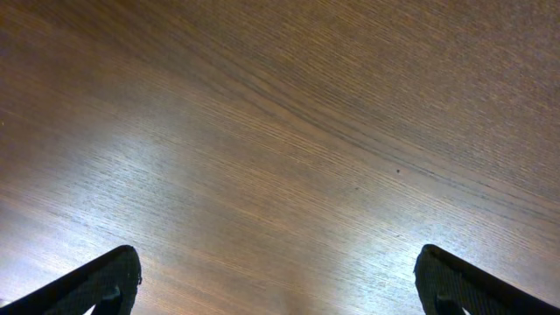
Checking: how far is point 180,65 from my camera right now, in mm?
approx. 231 mm

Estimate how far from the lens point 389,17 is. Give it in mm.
approx. 203 mm

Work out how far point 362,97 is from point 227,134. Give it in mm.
approx. 118 mm

